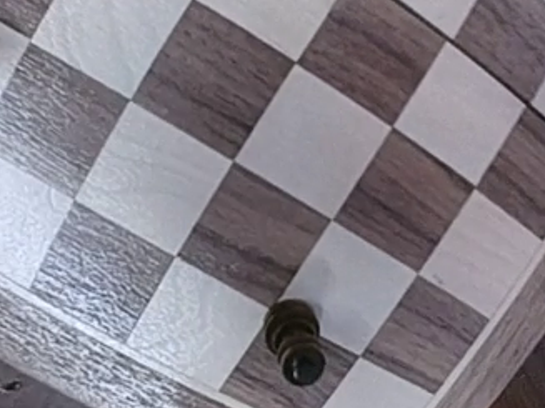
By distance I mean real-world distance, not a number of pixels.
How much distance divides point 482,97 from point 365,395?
0.094m

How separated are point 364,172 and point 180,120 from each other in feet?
0.162

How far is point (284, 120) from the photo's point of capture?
0.468 feet

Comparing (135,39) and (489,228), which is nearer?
(135,39)

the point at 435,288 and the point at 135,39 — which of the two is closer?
the point at 135,39

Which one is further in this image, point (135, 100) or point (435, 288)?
point (435, 288)

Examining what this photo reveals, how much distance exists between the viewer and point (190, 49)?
0.446 feet

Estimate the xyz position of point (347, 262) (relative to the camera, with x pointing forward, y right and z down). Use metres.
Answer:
(0.153, 0.020, 0.016)

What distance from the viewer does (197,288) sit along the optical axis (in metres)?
0.150

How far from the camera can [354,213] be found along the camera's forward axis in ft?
0.493

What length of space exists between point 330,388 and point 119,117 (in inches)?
3.85

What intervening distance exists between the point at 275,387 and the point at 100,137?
0.086 metres

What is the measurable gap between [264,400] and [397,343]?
43 millimetres

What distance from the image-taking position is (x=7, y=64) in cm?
13.1

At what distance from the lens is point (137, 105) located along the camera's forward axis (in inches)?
5.40

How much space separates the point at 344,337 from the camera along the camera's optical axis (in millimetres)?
158

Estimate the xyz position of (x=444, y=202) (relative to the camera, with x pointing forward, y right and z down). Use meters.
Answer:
(0.153, 0.048, -0.001)

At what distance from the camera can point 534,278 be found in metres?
0.162

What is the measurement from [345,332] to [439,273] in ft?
0.104

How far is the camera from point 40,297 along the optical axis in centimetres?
14.5

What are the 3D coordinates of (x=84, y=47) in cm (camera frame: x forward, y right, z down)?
(13.2, -4.7, -3.9)
